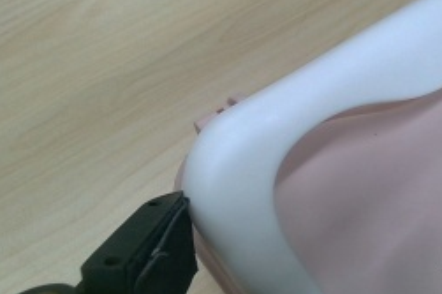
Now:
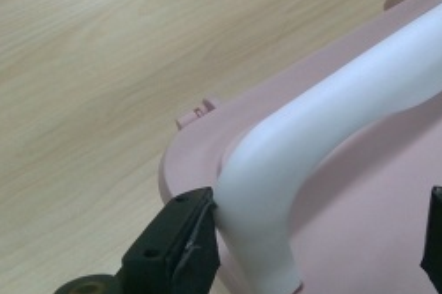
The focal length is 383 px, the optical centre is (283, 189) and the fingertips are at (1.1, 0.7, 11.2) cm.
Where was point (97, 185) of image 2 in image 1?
[101, 184]
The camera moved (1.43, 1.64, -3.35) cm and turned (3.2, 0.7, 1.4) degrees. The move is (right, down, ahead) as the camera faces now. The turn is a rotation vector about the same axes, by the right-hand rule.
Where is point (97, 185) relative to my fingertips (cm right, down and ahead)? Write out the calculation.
Same point in image 1: (101, 184)
Lens distortion: small
Corrected for the turn = (101, 184) rotated by (-3.2, -0.7, -1.4) degrees = (95, 210)
Disparity in y = 210 - 185 = 25 px
Pixels from centre = 210 - 189 = 21 px
Depth = (focal length × move down - pixels from centre × move ahead) / disparity = (383 × 1.64 - 21 × (-3.35)) / 25 = (628.12 - (-70.35)) / 25 = 698.47 / 25 = 27.9 cm
Right of the camera ≈ -13.7 cm
Down from the camera ≈ -0.3 cm
Offset = (right, down, depth) - fingertips = (-13.7, -0.3, 27.9) - (1.1, 0.7, 11.2) = (-14.8, -1.0, 16.7) cm
Between the fingers? no
